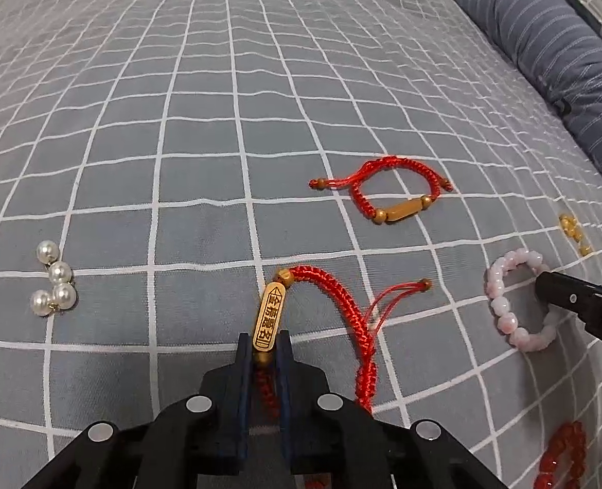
(1) Estimate the distance that separates the grey checked bedspread seen at (213, 111) and pixel (50, 80).
(A) 9.0 cm
(B) 41.0 cm
(C) 19.2 cm
Solution: (C) 19.2 cm
(2) which one closer to camera, pixel (246, 269) or pixel (50, 80)?
(A) pixel (50, 80)
(B) pixel (246, 269)
Solution: (B) pixel (246, 269)
(3) Depth estimate for the grey checked bedspread seen at (213, 111), please.
(A) 20.1 cm
(B) 5.2 cm
(C) 2.6 cm
(D) 10.2 cm
Solution: (A) 20.1 cm
(4) What is the distance between pixel (246, 269) and pixel (312, 80), measured point to point?
(A) 35.9 cm
(B) 20.0 cm
(C) 11.1 cm
Solution: (B) 20.0 cm
(5) What distance is pixel (472, 210) from the camera at?
(A) 9.1 cm
(B) 13.5 cm
(C) 29.9 cm
(D) 20.1 cm
Solution: (D) 20.1 cm
(6) What's the difference between how far pixel (312, 80) is and how far pixel (423, 228) is from the camera?
(A) 4.3 cm
(B) 7.8 cm
Solution: (B) 7.8 cm
(7) What's the distance from my viewpoint to pixel (331, 241)?
(A) 15.8 cm
(B) 7.6 cm
Solution: (A) 15.8 cm
(8) Pixel (339, 186): less than 10 cm from camera?
(A) No
(B) Yes
Solution: (A) No
